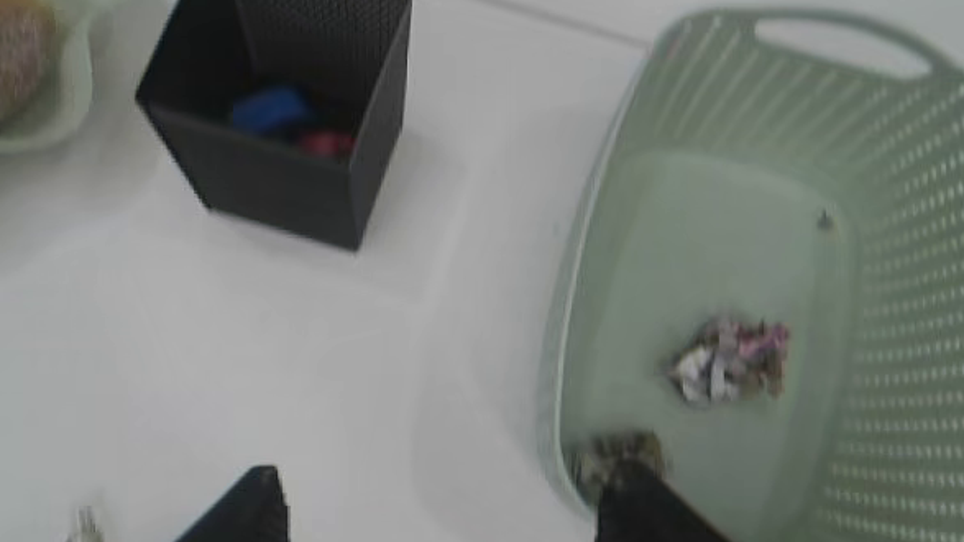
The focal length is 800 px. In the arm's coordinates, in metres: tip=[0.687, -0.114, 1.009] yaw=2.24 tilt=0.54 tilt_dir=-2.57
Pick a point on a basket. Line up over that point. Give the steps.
Basket: at (777, 183)
Going straight down, the gripper lands at: (395, 436)
Error right in the image: about 0.179 m
Error up in the image: about 0.117 m
Image right, in the arm's axes = (cos(yaw), sin(yaw)) = (cos(2.24), sin(2.24)) = (-0.620, 0.784)
Image up, in the arm's axes = (-sin(yaw), cos(yaw)) = (-0.784, -0.620)
Move = error right * image right + error up * image up = 0.179 * (-0.620, 0.784) + 0.117 * (-0.784, -0.620) = (-0.203, 0.068) m
Target = tip + move = (0.687, -0.114) + (-0.203, 0.068) = (0.484, -0.046) m
Length of the move = sqrt((-0.203)^2 + 0.068^2) = 0.214 m
Lined up already (within 0.02 m)? 0.214 >= 0.02, so no
